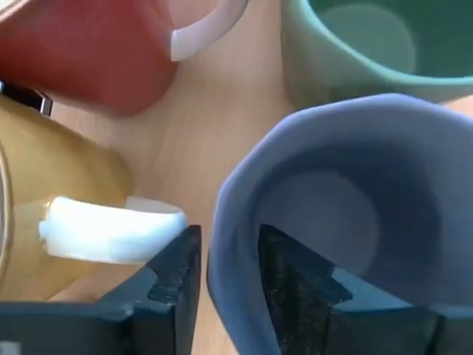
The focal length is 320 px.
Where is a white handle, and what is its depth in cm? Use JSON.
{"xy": [90, 232], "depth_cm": 8.4}
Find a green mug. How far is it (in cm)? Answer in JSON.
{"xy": [425, 49], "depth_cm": 16.6}
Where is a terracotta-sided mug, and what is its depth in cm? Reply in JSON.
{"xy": [92, 50], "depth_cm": 10.4}
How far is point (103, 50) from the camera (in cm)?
10.8
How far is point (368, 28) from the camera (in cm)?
17.7
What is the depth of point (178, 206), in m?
0.187
